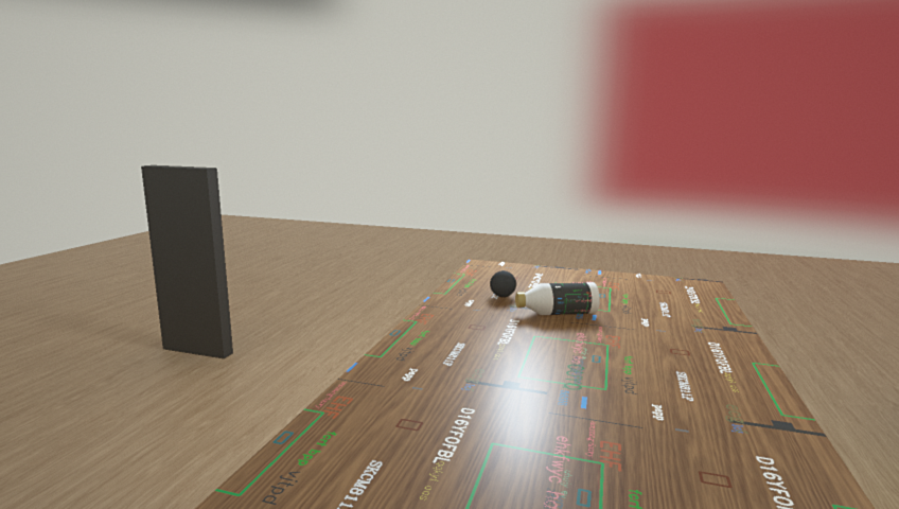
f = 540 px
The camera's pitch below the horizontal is 14 degrees.
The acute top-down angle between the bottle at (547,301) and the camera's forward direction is 83 degrees.
